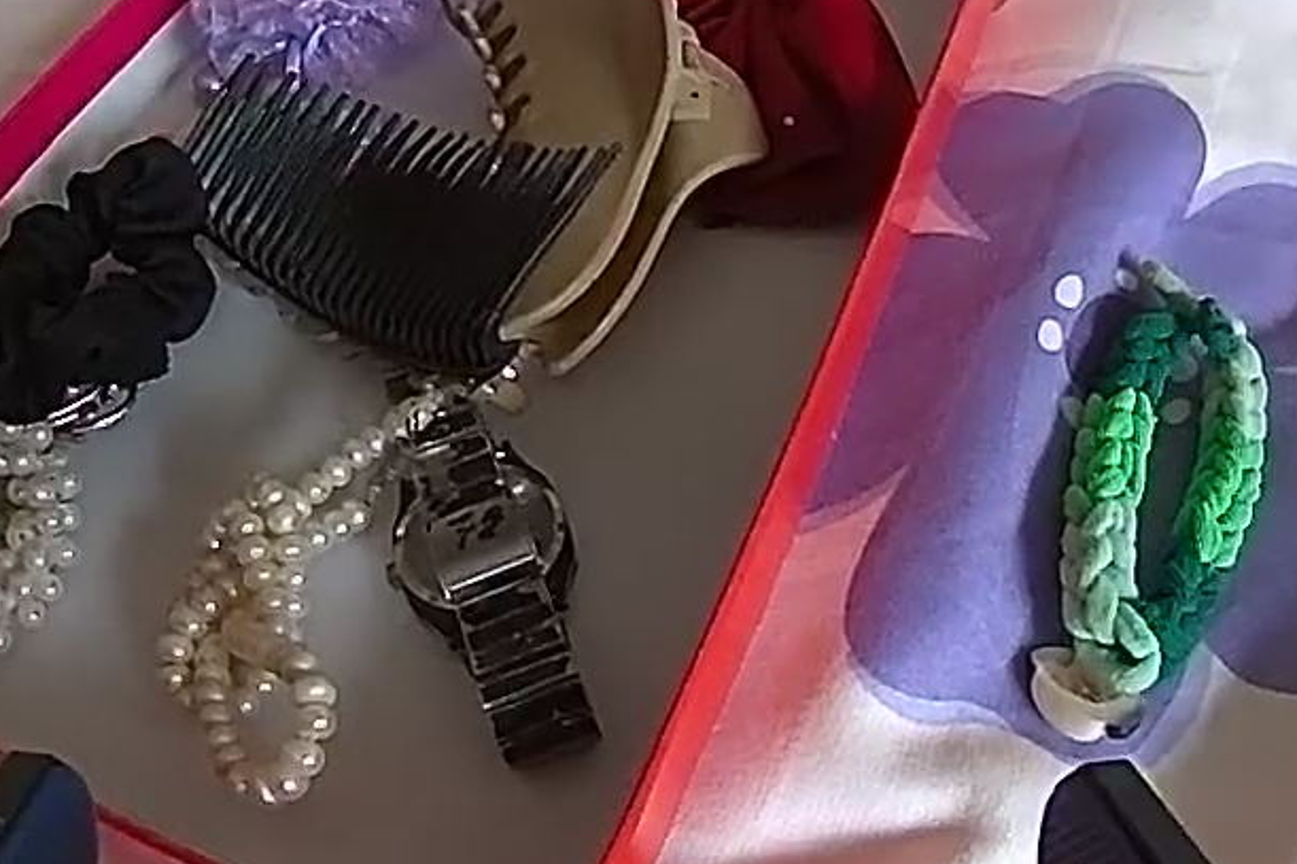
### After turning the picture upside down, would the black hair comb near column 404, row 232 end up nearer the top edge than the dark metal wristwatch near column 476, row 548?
no

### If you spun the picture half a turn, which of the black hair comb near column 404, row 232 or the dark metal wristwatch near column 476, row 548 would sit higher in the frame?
the dark metal wristwatch

